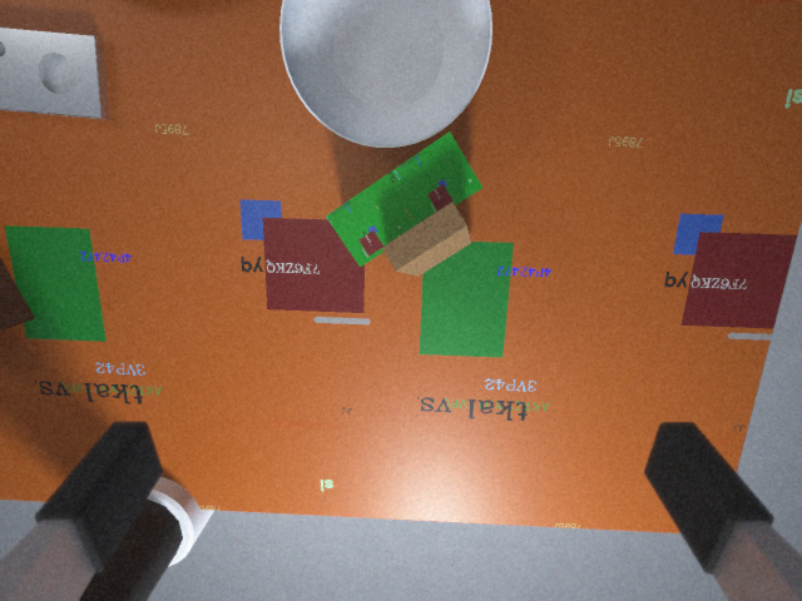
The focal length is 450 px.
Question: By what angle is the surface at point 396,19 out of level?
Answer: 0 degrees

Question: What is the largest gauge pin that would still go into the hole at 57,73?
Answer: 27 mm

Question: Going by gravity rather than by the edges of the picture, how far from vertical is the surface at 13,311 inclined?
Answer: 0 degrees

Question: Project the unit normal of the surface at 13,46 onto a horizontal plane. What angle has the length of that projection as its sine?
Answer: 0 degrees

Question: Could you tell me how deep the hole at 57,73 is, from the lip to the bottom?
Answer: 4 mm

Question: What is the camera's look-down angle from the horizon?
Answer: 75 degrees

